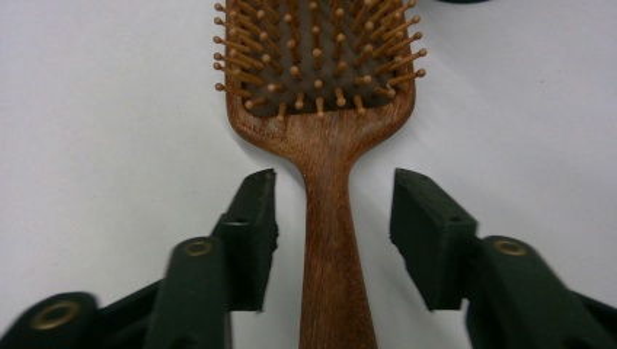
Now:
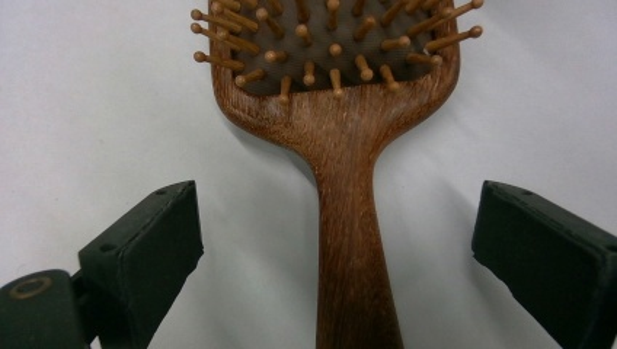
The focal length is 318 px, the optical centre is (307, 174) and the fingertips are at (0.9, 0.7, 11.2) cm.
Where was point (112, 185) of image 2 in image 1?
[141, 186]
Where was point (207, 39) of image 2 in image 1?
[223, 74]
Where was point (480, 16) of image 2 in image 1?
[435, 60]
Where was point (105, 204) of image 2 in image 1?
[134, 201]
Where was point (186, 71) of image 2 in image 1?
[204, 98]
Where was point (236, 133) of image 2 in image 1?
[242, 146]
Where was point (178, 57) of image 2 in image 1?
[199, 87]
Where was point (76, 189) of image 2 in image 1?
[110, 189]
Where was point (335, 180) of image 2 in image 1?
[318, 181]
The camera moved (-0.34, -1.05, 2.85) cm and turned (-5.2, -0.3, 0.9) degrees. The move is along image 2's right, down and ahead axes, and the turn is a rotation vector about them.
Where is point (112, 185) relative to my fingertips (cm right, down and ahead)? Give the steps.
In image 1: (141, 186)
Lens distortion: small
Without the rotation = (141, 186) rotated by (5.2, 0.3, -0.9) degrees = (143, 160)
Shift in x = 143 - 112 = 31 px
Pixels from centre = 143 - 307 = -164 px
Depth = (focal length · move right - pixels from centre · move ahead) / shift = (318 · (-0.34) - (-164) · 2.85) / 31 = (-108.12 - (-467.4)) / 31 = 359.28 / 31 = 11.6 cm
Right of the camera = (x - centre x) · depth / focal length = (112 - 307) · 11.6 / 318 = -7.1 cm
Down from the camera = (y - centre y) · depth / focal length = (185 - 174) · 11.6 / 318 = 0.4 cm
Offset = (right, down, depth) - fingertips = (-7.1, 0.4, 11.6) - (0.9, 0.7, 11.2) = (-8.0, -0.3, 0.4) cm
Between the fingers? no
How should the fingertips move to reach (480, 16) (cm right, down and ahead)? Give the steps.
In image 1: (435, 60)
Lens distortion: small
Without the rotation = (435, 60) rotated by (5.2, 0.3, -0.9) degrees = (440, 24)
Shift in x = 440 - 480 = -40 px
Pixels from centre = 440 - 307 = 133 px
Depth = (focal length · move right - pixels from centre · move ahead) / shift = (318 · (-0.34) - 133 · 2.85) / (-40) = (-108.12 - 379.05) / (-40) = -487.17 / (-40) = 12.2 cm
Right of the camera = (x - centre x) · depth / focal length = (480 - 307) · 12.2 / 318 = 6.6 cm
Down from the camera = (y - centre y) · depth / focal length = (16 - 174) · 12.2 / 318 = -6.1 cm
Offset = (right, down, depth) - fingertips = (6.6, -6.1, 12.2) - (0.9, 0.7, 11.2) = (5.7, -6.8, 1.0) cm
Between the fingers? no
